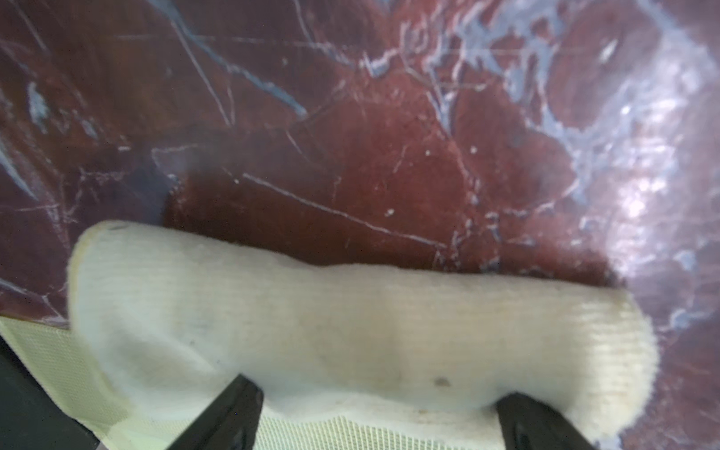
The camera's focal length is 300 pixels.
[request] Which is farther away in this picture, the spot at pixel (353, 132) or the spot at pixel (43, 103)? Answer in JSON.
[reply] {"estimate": "spot at pixel (43, 103)"}
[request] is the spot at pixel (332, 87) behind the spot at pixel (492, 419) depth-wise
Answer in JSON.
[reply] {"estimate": false}
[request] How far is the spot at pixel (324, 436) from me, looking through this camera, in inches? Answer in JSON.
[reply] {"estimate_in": 6.4}
